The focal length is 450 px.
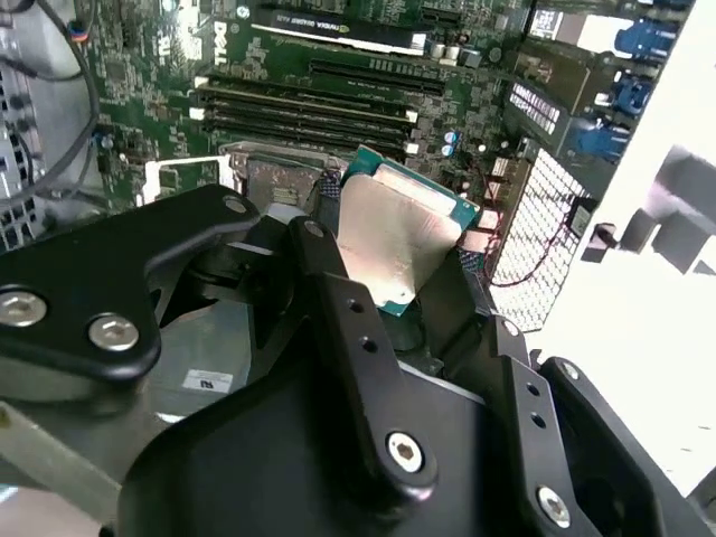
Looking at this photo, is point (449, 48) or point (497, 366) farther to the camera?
point (449, 48)

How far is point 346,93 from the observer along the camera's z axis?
30.2 cm

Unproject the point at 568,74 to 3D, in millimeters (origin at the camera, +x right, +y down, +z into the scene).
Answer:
(101, -91, 209)

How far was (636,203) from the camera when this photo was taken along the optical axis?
0.18 meters

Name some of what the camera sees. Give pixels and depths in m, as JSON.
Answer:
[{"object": "chip", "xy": [396, 241], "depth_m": 0.148}]

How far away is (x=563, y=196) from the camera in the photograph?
9.48 inches

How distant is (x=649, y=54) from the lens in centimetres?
17.6

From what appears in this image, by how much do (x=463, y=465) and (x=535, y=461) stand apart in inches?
0.47

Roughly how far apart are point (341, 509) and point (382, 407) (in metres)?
0.01

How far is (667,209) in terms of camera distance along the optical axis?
1.162ft

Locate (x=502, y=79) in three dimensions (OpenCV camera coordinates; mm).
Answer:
(98, -125, 295)

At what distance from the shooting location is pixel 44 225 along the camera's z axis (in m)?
0.38

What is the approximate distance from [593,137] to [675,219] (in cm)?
22.1

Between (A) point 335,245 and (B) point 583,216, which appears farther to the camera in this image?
(B) point 583,216

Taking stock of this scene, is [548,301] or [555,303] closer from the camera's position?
[555,303]

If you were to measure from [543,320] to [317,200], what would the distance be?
158mm

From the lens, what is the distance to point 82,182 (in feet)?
1.18

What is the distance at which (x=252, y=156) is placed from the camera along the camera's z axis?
325 mm
